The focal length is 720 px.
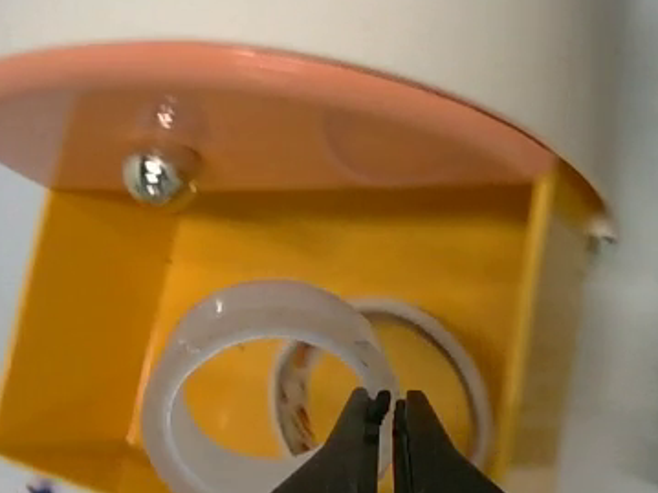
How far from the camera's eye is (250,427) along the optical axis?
1.029 ft

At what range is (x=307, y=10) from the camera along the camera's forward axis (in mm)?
167

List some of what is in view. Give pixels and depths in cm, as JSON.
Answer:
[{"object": "drawer", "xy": [92, 325], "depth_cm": 32.7}]

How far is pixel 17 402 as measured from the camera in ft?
0.98

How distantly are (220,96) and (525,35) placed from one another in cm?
7.6

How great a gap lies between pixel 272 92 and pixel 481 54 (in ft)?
0.16

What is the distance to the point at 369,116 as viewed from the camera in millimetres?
171

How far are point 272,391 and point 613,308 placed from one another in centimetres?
17.0

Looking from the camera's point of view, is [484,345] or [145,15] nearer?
[145,15]

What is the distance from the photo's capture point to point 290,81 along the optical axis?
0.546ft

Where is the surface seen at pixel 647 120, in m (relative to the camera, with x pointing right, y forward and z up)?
(0.161, 0.354, 0.064)

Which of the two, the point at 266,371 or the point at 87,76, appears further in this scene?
the point at 266,371

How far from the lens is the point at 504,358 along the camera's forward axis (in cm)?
26.3

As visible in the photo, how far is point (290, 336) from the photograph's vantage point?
154mm

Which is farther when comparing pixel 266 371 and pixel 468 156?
pixel 266 371

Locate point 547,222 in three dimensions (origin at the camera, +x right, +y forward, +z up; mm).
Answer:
(60, 196, 7)

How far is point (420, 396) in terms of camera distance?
135 mm

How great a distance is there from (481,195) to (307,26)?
13.9cm
